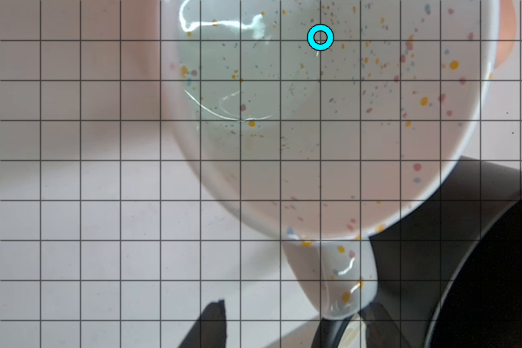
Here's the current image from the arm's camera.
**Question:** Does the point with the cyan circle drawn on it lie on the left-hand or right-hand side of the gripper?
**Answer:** Right.

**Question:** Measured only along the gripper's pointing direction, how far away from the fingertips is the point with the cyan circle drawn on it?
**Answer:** Around 9.0cm.

